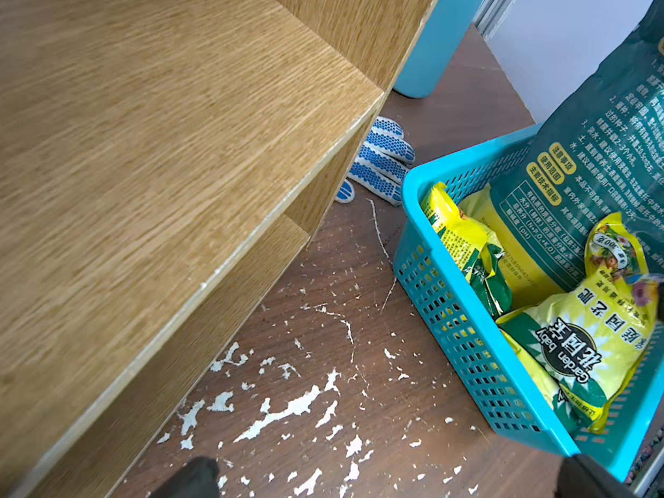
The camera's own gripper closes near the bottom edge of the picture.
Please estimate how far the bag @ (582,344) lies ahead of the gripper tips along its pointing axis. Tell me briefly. 165 millimeters.
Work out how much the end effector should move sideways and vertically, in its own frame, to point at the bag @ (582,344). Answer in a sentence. It's 157 millimeters right and 87 millimeters down in the gripper's frame.
